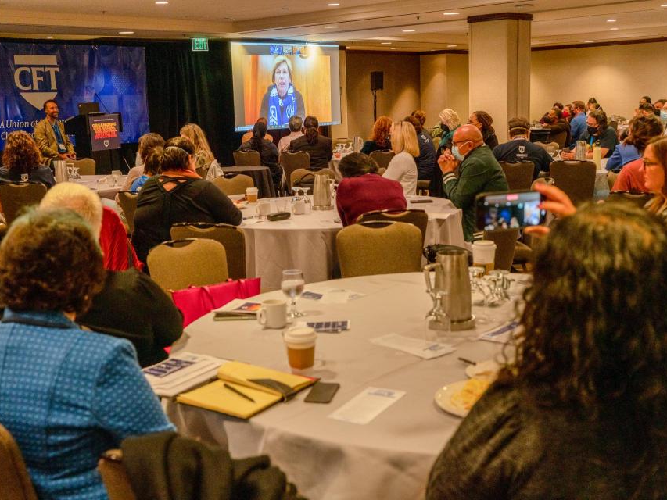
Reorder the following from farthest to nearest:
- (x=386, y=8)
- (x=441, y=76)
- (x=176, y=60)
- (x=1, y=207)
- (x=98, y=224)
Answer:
(x=441, y=76) → (x=176, y=60) → (x=386, y=8) → (x=1, y=207) → (x=98, y=224)

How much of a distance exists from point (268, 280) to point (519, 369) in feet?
13.8

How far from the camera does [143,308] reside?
2.56 metres

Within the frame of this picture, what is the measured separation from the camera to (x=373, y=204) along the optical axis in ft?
16.9

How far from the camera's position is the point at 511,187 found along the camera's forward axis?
7944mm

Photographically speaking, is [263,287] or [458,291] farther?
[263,287]

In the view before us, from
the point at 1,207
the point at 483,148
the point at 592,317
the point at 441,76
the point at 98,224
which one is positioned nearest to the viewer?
the point at 592,317

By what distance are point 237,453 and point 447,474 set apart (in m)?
0.87

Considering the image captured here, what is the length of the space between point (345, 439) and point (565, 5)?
1095 centimetres

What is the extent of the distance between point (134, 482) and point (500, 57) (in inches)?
449

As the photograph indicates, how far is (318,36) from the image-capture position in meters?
14.5

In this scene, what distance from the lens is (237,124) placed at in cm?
1457

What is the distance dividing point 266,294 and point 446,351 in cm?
113

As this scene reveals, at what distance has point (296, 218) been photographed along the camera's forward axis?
18.9 ft

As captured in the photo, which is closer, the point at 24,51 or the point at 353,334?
the point at 353,334

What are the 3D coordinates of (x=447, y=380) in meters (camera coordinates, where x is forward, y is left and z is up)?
(2.27, -0.33, -0.38)

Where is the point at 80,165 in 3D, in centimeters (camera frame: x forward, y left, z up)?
(989, 325, 109)

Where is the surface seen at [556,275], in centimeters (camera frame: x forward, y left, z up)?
(126, -36, -4)

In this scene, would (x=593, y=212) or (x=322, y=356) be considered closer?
(x=593, y=212)

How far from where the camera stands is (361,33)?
1422 cm

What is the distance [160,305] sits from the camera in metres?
2.60

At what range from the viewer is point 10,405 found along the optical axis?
5.86 ft

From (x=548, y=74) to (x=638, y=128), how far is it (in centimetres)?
1666
